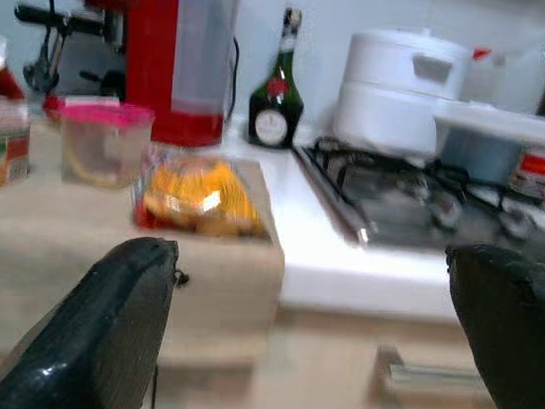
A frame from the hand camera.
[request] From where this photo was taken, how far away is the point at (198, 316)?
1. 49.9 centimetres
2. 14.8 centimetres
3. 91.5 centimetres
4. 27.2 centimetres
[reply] 4
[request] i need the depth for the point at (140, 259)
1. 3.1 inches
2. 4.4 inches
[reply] 1
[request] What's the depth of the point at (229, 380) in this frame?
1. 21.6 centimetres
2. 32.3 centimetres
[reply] 2
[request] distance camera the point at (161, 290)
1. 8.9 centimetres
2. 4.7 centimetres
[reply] 1
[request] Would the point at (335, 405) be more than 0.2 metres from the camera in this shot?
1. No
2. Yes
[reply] 2
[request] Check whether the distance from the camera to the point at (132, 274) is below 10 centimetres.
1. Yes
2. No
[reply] 1
